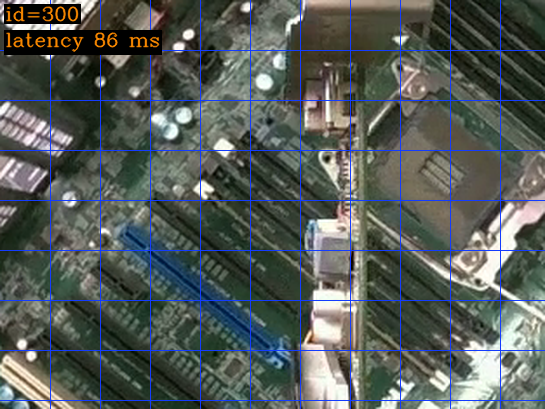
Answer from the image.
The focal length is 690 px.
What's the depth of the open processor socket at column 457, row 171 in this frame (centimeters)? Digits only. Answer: 32.8
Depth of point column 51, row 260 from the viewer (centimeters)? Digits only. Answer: 32.7
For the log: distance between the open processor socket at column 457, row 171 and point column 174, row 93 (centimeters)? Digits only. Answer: 14.0
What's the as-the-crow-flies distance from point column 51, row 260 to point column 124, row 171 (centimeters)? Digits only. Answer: 5.5
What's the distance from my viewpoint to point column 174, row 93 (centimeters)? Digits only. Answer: 33.1
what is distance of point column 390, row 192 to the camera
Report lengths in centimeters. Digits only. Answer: 32.7
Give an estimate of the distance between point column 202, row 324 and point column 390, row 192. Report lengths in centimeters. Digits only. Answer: 10.9
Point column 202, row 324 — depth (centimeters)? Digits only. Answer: 32.5
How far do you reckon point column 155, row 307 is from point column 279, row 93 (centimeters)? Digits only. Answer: 11.8
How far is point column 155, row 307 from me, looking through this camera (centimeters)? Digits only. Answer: 32.5
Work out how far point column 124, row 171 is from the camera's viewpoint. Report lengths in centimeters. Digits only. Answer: 32.9
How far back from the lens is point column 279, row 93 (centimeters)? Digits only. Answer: 33.1
